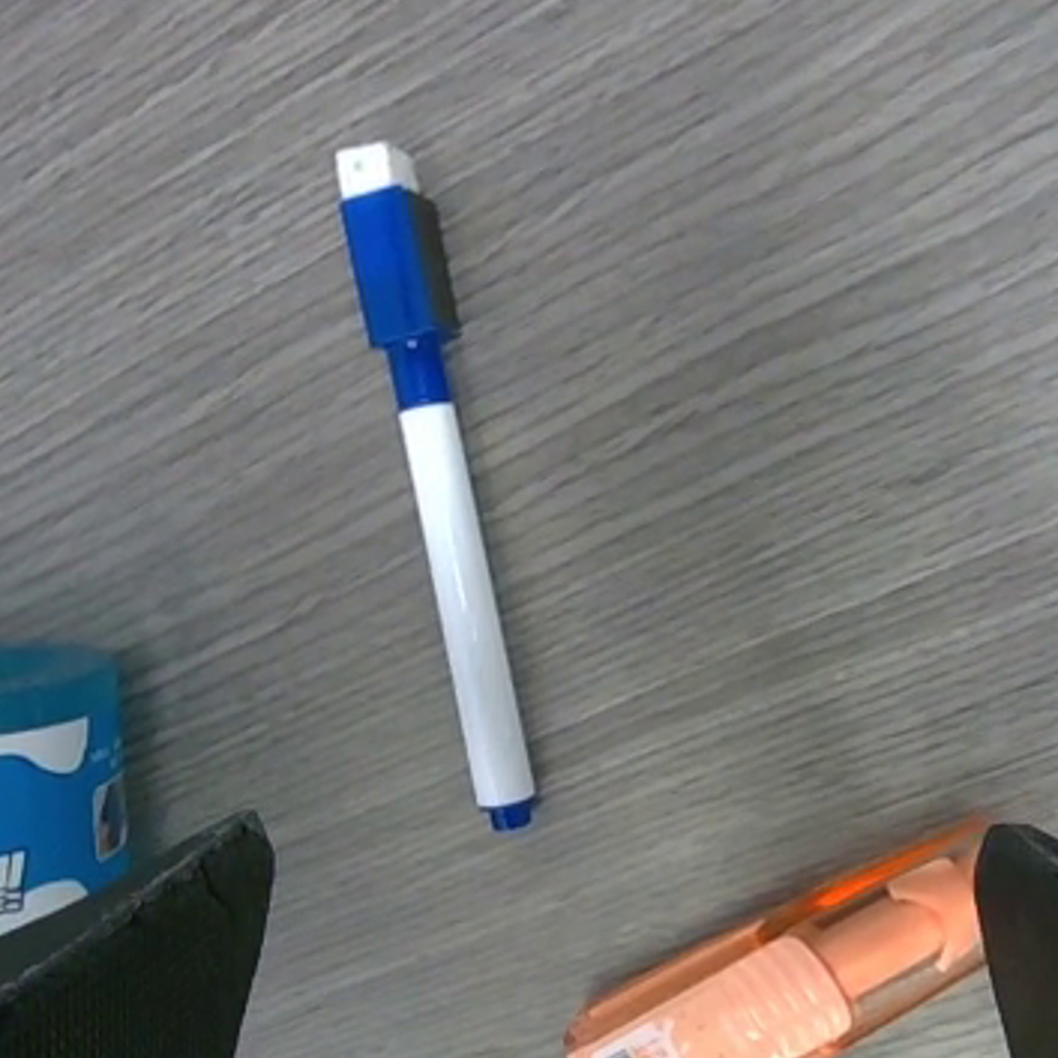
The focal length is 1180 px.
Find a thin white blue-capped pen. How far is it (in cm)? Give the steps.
Pixel: (391, 223)
Edge pixels: (374, 146), (515, 830)
Size in the image = √((515 − 374)² + (830 − 146)²) = 698 px
True size ≈ 11.0 cm
Distance = focal length × true size ÷ size in the image = 1180 × 11.0 ÷ 698 = 18.6 cm
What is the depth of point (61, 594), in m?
0.219
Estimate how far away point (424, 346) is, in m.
0.186
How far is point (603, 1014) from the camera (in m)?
0.197
